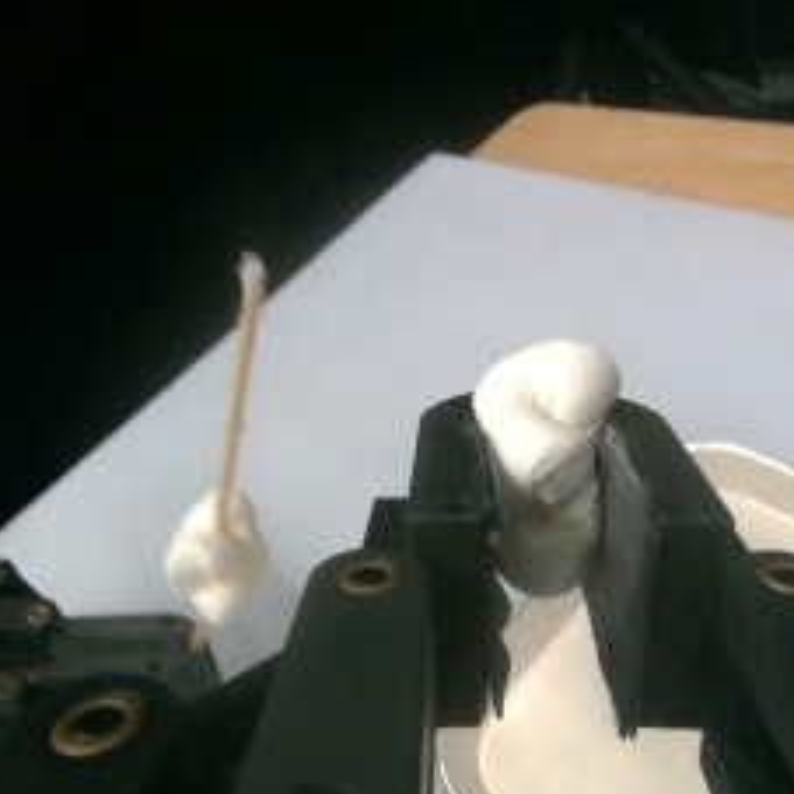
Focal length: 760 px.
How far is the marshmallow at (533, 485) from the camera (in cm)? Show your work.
Real size: about 3.5 cm
Endpoints: (518, 590), (554, 340)
Size in pixels = sqrt((554 - 518)^2 + (590 - 340)^2) = 253 px
Distance = focal length * real size / size in pixels = 760 * 3.5 / 253 = 10.5 cm
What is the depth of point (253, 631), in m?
0.33
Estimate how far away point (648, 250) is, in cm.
38.7
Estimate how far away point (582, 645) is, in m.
0.26
